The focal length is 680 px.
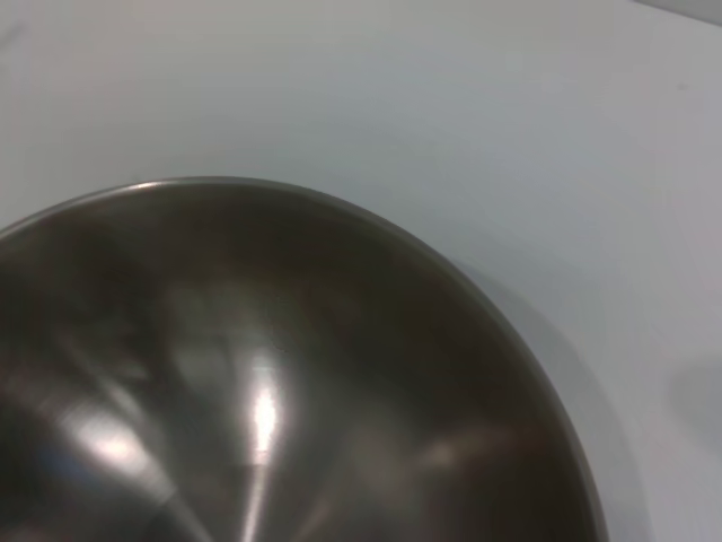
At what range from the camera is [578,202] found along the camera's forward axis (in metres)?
0.296

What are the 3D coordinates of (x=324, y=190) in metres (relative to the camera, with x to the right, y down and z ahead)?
(-0.020, -0.037, 0.308)

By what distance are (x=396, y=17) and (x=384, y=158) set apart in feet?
0.279

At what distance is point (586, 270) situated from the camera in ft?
0.925

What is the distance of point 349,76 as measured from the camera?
33.6 centimetres

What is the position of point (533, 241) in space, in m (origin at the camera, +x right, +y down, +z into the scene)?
(0.070, -0.013, 0.290)

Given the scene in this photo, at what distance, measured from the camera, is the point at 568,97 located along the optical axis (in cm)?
32.0

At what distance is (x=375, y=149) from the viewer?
316mm

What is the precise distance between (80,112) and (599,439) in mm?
278

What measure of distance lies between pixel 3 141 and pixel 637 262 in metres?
0.296

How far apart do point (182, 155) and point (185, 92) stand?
0.038 m

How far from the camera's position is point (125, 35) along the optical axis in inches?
14.03

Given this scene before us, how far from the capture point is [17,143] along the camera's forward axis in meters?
0.331

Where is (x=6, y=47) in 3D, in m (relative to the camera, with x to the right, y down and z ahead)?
(-0.189, -0.117, 0.358)

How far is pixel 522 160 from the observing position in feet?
1.010

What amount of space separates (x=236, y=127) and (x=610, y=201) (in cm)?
17.4

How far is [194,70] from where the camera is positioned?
1.127 feet

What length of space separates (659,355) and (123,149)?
252mm
